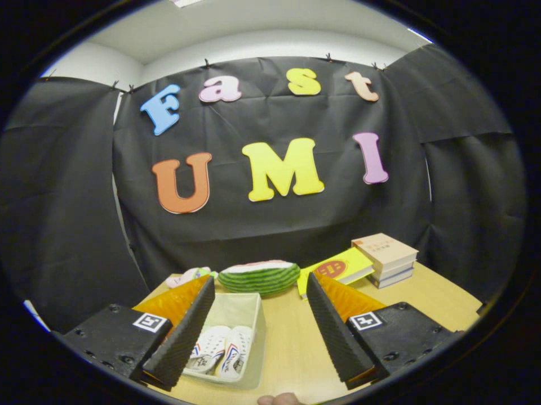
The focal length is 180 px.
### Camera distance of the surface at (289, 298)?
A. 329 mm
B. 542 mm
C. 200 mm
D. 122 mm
B

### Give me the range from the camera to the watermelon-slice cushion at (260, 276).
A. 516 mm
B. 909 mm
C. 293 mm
A

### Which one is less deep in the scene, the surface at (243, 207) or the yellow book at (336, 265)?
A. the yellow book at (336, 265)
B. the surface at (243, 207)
A

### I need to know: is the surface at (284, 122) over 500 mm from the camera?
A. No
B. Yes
B

